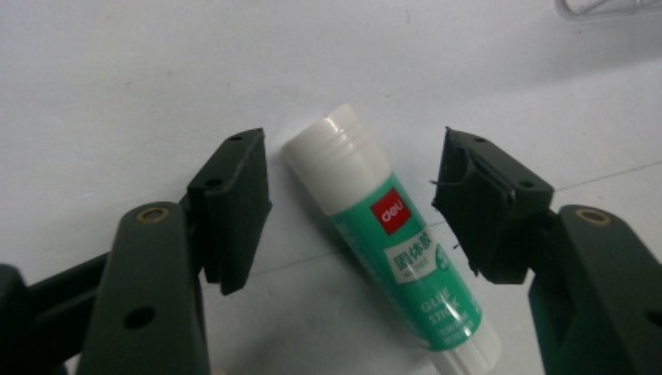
Need depth of the surface at (489, 71) from the camera. Roughly is fine. -> 0.13 m
Under 0.04 m from the camera, the surface at (213, 230)? -> no
From where this photo was taken, how far away is the surface at (180, 64)? Roughly is fine. -> 0.11 m
Determine whether the surface at (578, 197) is located at a distance greater than 0.23 m from the camera. -> no
Estimate depth: the surface at (456, 316). Roughly is fine. -> 0.10 m
What is the depth value of the surface at (231, 121)? Roughly is fine. -> 0.11 m
From the viewpoint of this shot, is the surface at (392, 310) under 0.05 m away? -> no
